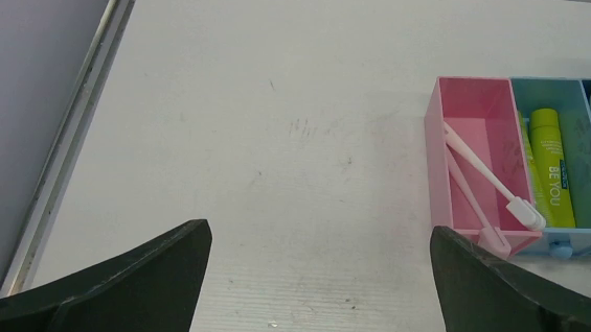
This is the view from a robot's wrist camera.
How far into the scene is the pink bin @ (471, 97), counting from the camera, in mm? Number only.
433
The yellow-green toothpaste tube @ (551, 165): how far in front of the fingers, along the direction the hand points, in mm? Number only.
202
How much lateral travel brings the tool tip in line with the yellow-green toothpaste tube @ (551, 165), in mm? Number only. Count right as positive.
226
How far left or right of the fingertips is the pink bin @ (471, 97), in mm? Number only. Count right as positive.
147
